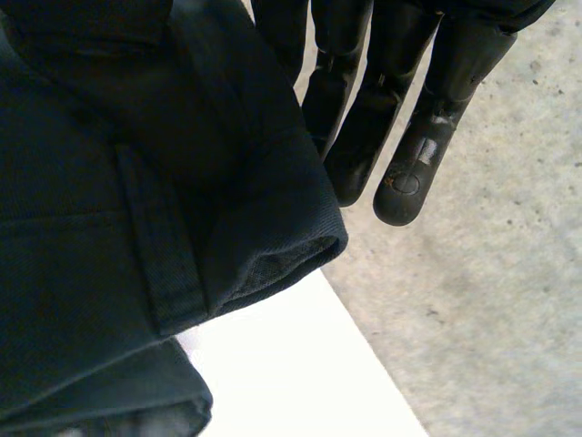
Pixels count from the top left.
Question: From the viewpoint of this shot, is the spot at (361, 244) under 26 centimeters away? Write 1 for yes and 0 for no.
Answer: 0

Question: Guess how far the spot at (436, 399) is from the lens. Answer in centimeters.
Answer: Approx. 52.0 centimeters

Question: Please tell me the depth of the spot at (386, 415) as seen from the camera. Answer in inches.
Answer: Approx. 17.3 inches

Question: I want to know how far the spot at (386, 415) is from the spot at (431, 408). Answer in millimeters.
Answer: Approx. 129 millimeters

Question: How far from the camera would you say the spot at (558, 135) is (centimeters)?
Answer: Approx. 46.1 centimeters

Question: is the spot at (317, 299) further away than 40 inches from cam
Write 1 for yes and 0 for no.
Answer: 0

